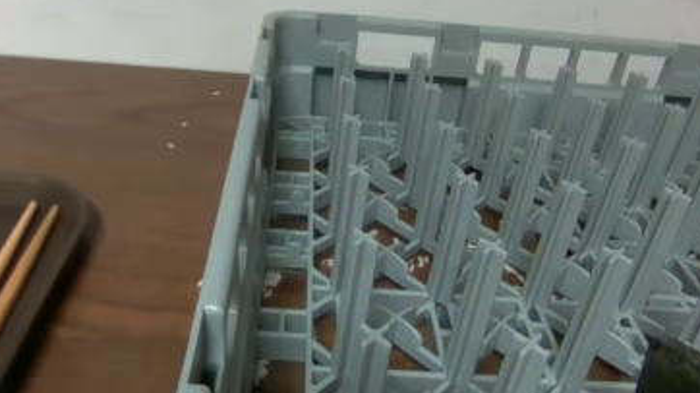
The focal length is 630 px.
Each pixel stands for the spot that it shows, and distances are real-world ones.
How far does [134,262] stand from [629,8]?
19.05 inches

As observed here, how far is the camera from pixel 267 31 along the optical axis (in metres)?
0.415

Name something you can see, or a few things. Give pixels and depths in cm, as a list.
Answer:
- rack (555, 246): 33.9 cm

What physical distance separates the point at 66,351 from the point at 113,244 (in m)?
0.082

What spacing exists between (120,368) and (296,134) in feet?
0.763

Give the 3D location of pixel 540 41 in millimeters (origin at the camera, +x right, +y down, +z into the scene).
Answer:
(141, -115, 468)

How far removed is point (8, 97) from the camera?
50.8 centimetres

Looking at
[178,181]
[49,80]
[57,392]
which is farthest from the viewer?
[49,80]

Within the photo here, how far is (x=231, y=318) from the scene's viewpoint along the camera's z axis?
0.214m

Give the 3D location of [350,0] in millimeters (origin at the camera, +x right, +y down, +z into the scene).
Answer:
(1, -177, 562)

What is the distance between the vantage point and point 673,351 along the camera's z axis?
9.1 cm

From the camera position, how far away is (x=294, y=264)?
373 mm

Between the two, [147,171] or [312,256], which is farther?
[147,171]

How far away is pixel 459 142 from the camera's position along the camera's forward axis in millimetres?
493

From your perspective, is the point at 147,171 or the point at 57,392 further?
the point at 147,171

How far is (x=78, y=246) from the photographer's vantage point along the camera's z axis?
36.3cm

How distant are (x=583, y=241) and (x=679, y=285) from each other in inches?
2.22

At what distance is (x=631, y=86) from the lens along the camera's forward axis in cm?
44.2
